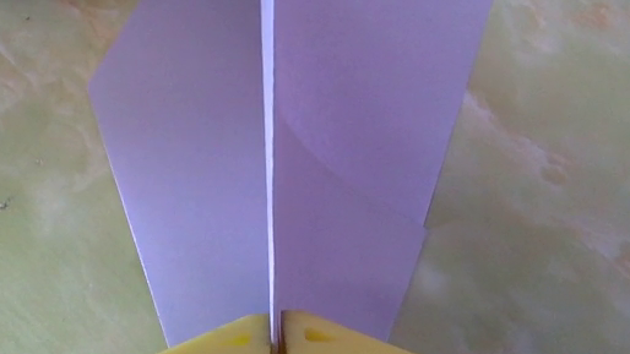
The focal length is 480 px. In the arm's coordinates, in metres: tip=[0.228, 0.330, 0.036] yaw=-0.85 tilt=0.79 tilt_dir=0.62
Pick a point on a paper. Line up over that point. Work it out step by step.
Paper: at (277, 92)
Spot straight below the gripper: (267, 332)
Offset right in the image ~ 0.004 m
Offset up in the image ~ 0.064 m
Image right, in the arm's axes = (cos(yaw), sin(yaw)) = (cos(-0.85), sin(-0.85)) = (0.660, -0.751)
Image up, in the arm's axes = (-sin(yaw), cos(yaw)) = (0.751, 0.660)
Move = offset right * image right + offset up * image up = 0.004 * (0.660, -0.751) + 0.064 * (0.751, 0.660) = (0.051, 0.039) m
Target = tip + move = (0.228, 0.330) + (0.051, 0.039) = (0.279, 0.369) m
Distance to move = sqrt(0.051**2 + 0.039**2) = 0.064 m
Lined up already (within 0.02 m)? 0.064 >= 0.02, so no
